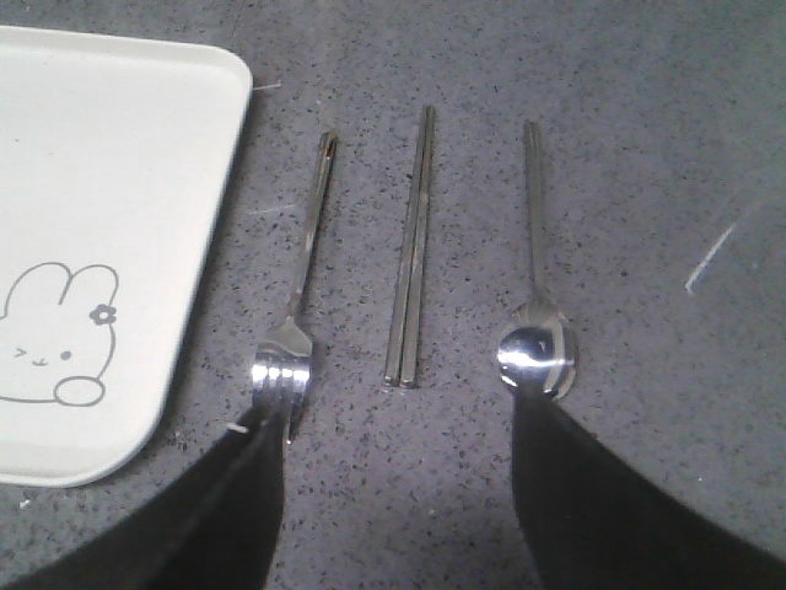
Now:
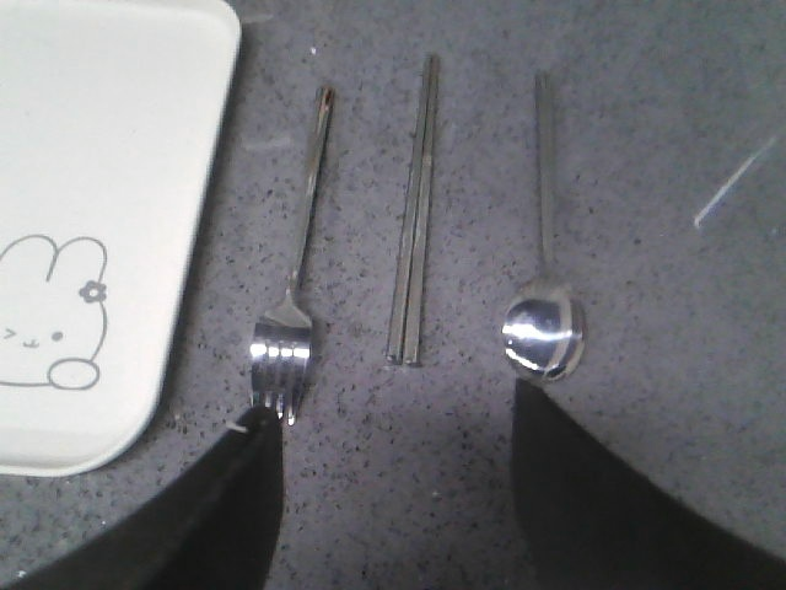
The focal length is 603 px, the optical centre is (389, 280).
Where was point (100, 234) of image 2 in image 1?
[112, 261]
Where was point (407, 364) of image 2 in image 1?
[404, 385]
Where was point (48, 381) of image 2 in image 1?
[54, 398]
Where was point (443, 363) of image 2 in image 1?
[440, 384]
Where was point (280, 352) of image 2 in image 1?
[281, 372]
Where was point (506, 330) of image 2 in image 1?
[501, 355]
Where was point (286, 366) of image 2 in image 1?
[286, 386]
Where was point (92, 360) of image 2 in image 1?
[98, 378]
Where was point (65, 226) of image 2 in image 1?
[79, 254]
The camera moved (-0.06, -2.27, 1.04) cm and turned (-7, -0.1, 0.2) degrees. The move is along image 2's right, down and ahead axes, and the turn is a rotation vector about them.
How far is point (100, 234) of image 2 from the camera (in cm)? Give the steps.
Match in image 1: (112, 261)
Lens distortion: small
Without the rotation = (112, 261) rotated by (7, 0.1, -0.2) degrees = (110, 188)
Disparity in y = 188 - 234 = -46 px
Pixels from centre = 188 - 280 = -92 px
Depth = (focal length * move down - pixels from centre * move ahead) / disparity = (603 * (-2.27) - (-92) * 1.04) / (-46) = (-1368.81 - (-95.68)) / (-46) = -1273.13 / (-46) = 27.7 cm
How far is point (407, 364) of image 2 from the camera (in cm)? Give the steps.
Match in image 1: (404, 385)
Lens distortion: small
Without the rotation = (404, 385) rotated by (7, 0.1, -0.2) degrees = (405, 310)
Disparity in y = 310 - 364 = -54 px
Pixels from centre = 310 - 280 = 30 px
Depth = (focal length * move down - pixels from centre * move ahead) / disparity = (603 * (-2.27) - 30 * 1.04) / (-54) = (-1368.81 - 31.2) / (-54) = -1400.01 / (-54) = 25.9 cm
